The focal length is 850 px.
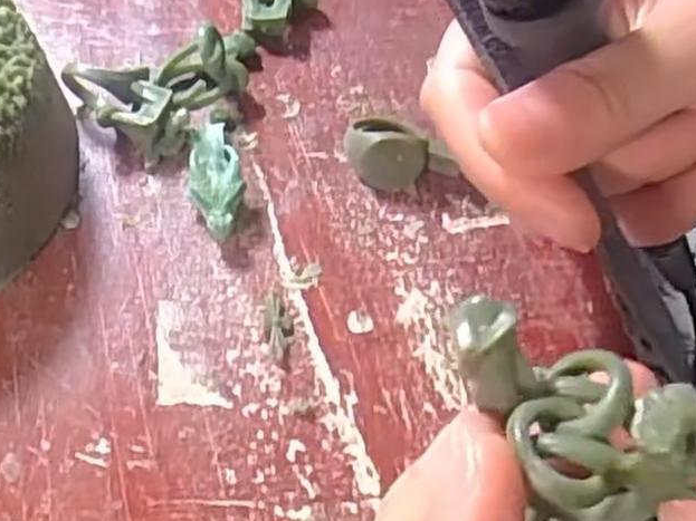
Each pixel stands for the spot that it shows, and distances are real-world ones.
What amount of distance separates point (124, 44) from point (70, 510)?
0.152 meters

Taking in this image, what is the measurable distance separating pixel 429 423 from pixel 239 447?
0.048 m

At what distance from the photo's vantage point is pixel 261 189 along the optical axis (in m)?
0.251

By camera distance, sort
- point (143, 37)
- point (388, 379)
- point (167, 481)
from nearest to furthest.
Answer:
point (167, 481) < point (388, 379) < point (143, 37)

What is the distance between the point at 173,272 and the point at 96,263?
22 mm

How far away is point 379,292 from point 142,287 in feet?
0.213

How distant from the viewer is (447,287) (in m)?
0.243

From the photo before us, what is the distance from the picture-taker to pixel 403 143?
0.246 m

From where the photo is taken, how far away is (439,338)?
235mm

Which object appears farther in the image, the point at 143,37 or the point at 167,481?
the point at 143,37

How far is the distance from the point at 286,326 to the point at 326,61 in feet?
0.320

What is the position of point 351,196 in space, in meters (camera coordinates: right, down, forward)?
(0.000, -0.019, 0.255)

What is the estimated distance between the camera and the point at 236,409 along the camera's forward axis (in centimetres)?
21.7

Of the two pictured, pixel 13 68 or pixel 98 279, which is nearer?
pixel 13 68

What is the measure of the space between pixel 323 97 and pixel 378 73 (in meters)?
0.022

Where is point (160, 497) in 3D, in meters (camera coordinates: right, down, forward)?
(-0.045, 0.056, 0.204)

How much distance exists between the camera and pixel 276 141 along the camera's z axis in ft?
0.854

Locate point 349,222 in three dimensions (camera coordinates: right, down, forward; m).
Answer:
(0.000, -0.011, 0.250)

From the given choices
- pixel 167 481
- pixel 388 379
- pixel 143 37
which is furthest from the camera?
pixel 143 37

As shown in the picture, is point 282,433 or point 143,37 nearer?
point 282,433

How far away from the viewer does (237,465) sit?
21.1 cm

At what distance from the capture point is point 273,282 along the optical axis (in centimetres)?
23.6

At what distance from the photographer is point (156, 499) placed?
0.204 meters
